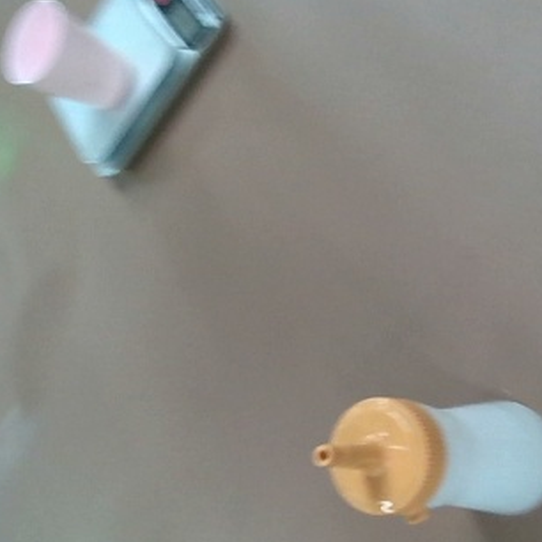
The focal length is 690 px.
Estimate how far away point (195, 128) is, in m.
0.65
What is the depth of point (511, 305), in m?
0.45
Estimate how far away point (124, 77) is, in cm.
65.6
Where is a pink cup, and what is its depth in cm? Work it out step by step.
Position in the image: (52, 52)
Edge pixels: (57, 96), (79, 22)
Apparent size = √((79 − 57)² + (96 − 22)²) = 77 px
Real size ≈ 6.8 cm
Depth = focal length × real size / apparent size = 690 × 6.8 / 77 = 60.9 cm
